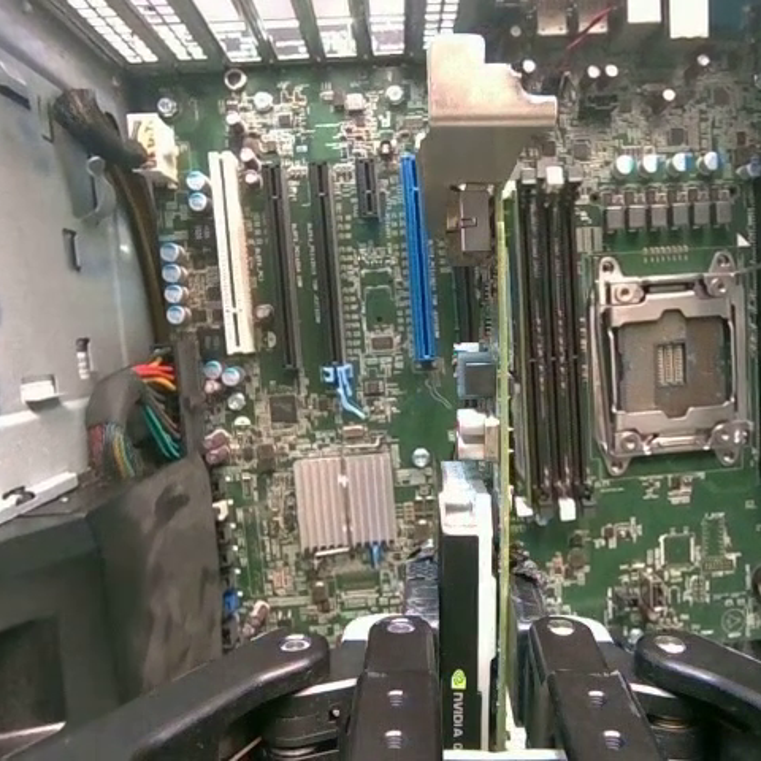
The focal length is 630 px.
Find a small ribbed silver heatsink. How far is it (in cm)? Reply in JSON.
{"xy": [343, 500], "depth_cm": 28.9}
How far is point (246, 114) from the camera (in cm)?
27.5
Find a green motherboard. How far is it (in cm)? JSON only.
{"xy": [363, 317], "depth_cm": 28.6}
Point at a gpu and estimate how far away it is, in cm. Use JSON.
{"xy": [473, 547], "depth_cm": 12.3}
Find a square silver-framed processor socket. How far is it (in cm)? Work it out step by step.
Pixel: (671, 357)
Edge pixels: (664, 275), (674, 452)
Apparent size = sqrt((674 - 664)**2 + (452 - 275)**2) = 177 px
Actual size ~ 8.4 cm
Distance from the camera = focal length * actual size / apparent size = 630 * 8.4 / 177 = 29.9 cm
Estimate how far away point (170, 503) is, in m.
0.22
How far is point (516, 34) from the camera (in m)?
0.27
